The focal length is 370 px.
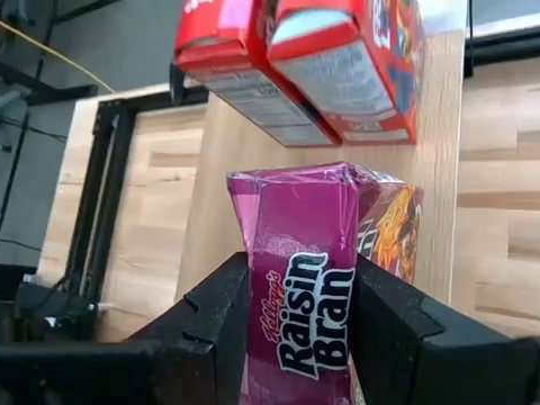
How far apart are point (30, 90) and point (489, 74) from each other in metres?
2.780

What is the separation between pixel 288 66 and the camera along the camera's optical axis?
0.146m

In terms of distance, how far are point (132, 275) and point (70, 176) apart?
25.9 cm

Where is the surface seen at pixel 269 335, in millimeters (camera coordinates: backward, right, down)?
(-90, 0, 33)

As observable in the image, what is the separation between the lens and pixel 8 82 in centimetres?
251.4

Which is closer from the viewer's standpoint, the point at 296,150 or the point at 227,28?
the point at 227,28

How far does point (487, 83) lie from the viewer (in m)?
0.353

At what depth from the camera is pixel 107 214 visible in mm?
564

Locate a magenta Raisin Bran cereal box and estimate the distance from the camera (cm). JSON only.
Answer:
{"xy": [302, 259], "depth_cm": 8.7}

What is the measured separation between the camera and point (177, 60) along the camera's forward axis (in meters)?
0.167

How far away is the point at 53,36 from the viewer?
102.07 inches

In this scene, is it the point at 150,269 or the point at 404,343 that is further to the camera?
the point at 150,269

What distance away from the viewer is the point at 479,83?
0.356m

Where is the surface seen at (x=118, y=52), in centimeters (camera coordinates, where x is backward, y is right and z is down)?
(-213.3, -90.1, -89.3)

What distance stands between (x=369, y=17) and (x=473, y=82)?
280 mm

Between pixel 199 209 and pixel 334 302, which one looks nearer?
pixel 334 302

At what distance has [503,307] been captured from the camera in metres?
0.309

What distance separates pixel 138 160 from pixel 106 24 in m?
2.177
